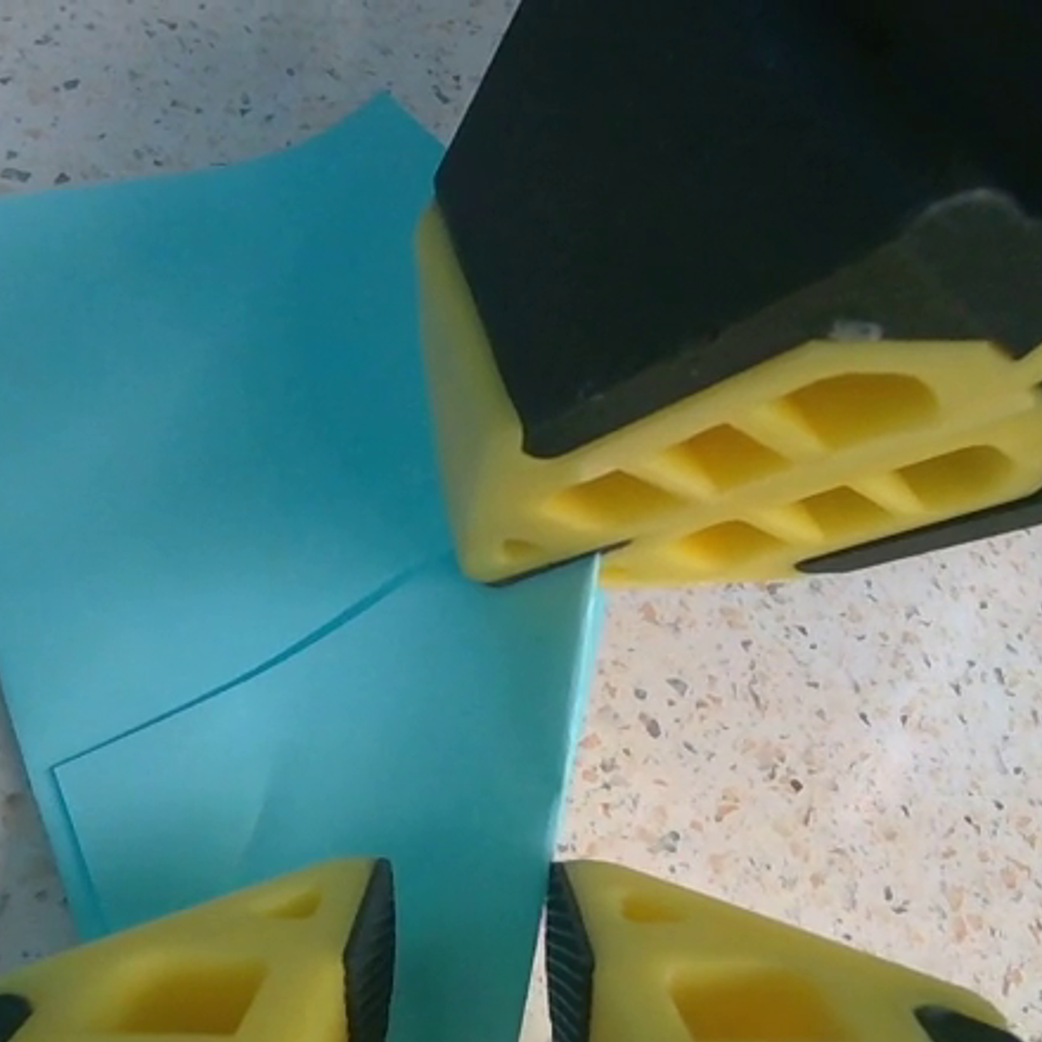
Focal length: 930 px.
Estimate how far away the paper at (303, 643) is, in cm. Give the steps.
True size ≈ 6.6 cm
Edges: (17, 731), (486, 588)
Apparent size = √((486 - 17)² + (731 - 588)²) = 490 px
Depth = focal length × true size / apparent size = 930 × 6.6 / 490 = 12.5 cm
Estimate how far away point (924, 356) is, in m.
0.06
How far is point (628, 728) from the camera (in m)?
0.15
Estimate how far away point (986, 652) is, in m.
0.18
